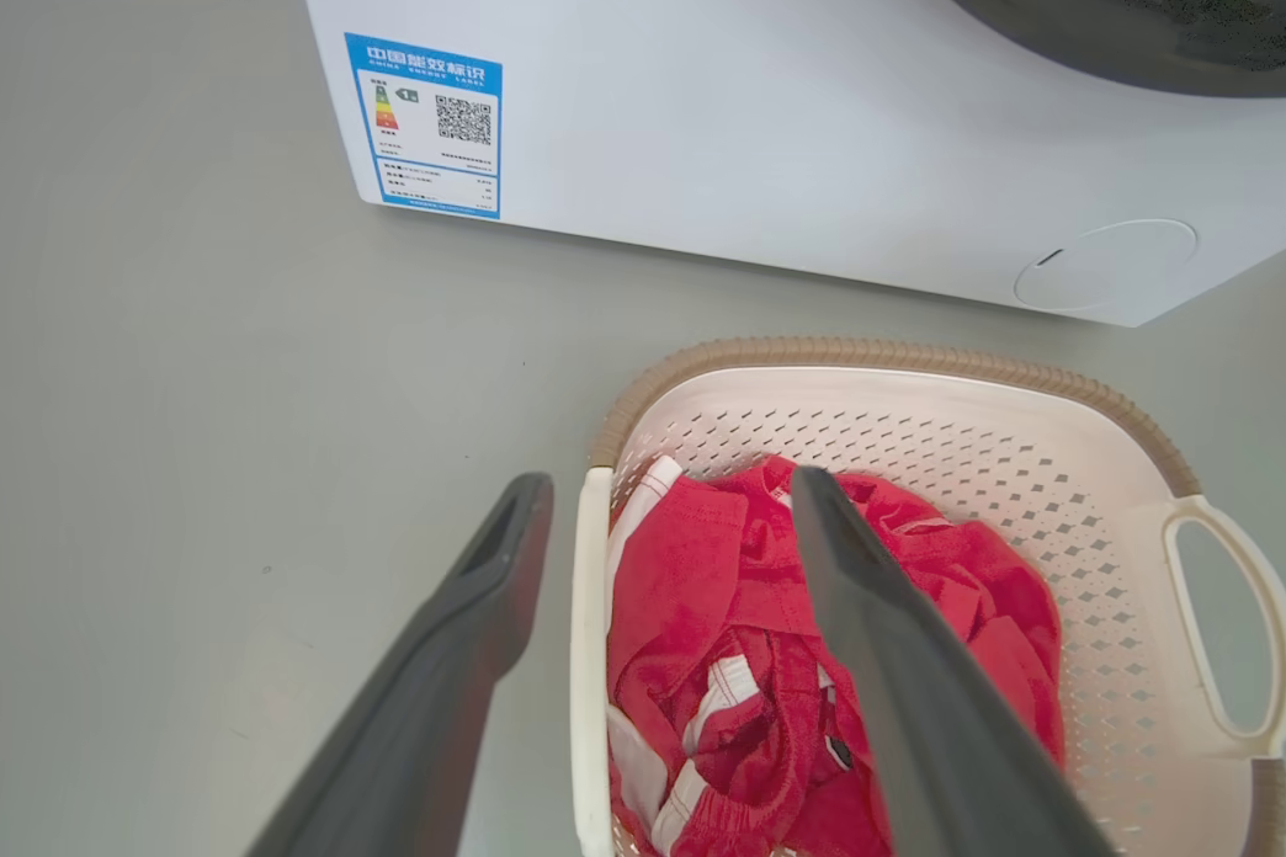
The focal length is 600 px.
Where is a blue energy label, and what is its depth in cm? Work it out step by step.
Position in the image: (431, 126)
Edges: (365, 126), (501, 127)
Size in the image = sqrt((501 - 365)^2 + (127 - 126)^2) = 136 px
True size: about 6.6 cm
Distance from the camera = focal length * true size / size in the image = 600 * 6.6 / 136 = 29.1 cm
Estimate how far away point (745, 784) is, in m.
0.28
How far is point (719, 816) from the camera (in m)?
0.26
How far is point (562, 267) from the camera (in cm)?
42.2
